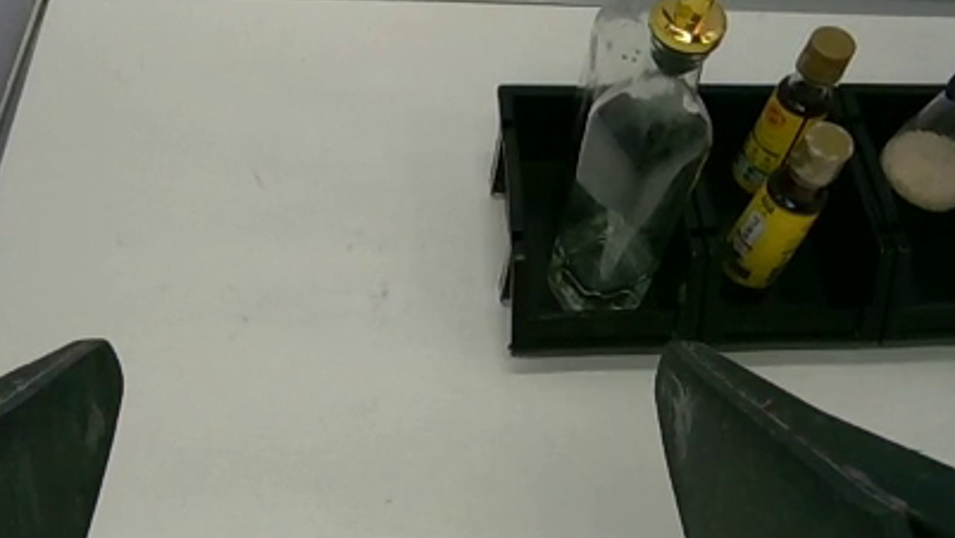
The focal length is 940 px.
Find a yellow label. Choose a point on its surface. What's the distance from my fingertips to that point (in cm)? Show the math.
Where the fingertips would meet: at (390, 356), depth ~ 14.9 cm
Yellow label: at (770, 234), depth ~ 58.5 cm
Forward = object depth - fingertip depth = 58.5 - 14.9 = 43.6 cm
Right of the fingertips ~ 22.3 cm
Down from the fingertips ~ -2.7 cm
Total distance = sqrt(forward**2 + right**2 + down**2) = sqrt(43.6**2 + 22.3**2 + (-2.7)**2) = 49.0 cm
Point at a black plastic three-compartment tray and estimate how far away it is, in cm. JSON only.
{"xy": [887, 270], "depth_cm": 58.4}
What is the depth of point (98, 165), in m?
0.695
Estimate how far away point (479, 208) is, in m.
0.682
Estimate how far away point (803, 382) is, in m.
0.613
